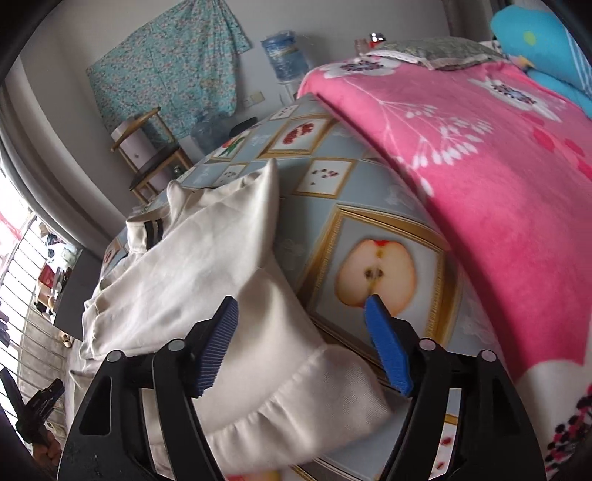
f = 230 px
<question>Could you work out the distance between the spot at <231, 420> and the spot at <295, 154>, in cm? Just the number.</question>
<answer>31.7</answer>
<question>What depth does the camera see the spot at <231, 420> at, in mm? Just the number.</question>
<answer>125</answer>
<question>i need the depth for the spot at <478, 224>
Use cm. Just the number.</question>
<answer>15.5</answer>
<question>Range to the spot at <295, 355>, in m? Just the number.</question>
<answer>0.138</answer>
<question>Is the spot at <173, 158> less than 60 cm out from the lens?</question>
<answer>no</answer>
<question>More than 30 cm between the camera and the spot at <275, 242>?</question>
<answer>no</answer>
